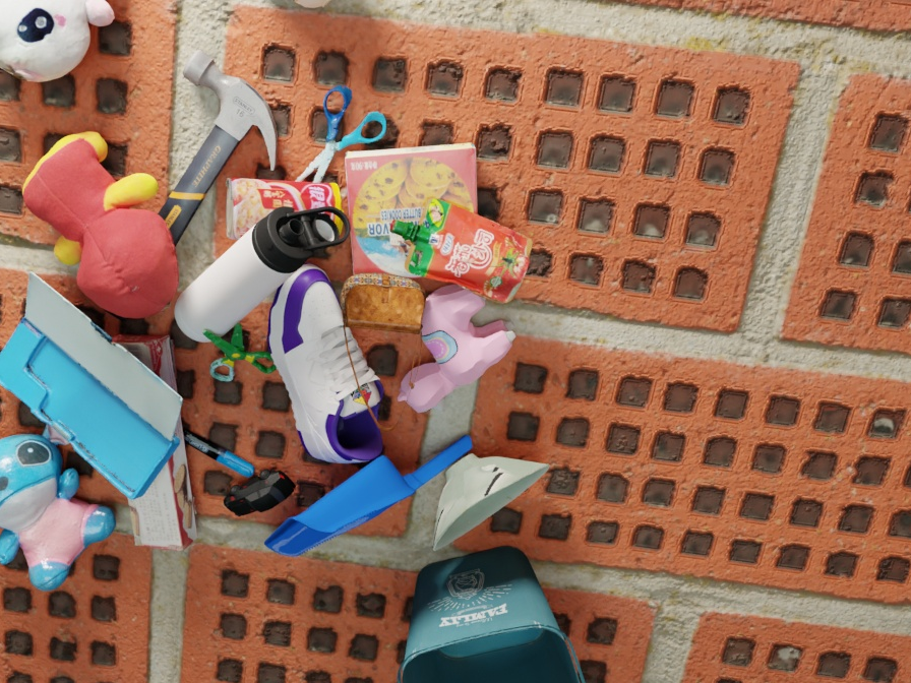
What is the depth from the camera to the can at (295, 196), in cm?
102.8
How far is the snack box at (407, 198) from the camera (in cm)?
104.4
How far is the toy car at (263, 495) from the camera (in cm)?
116.3
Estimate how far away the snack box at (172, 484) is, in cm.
114.7
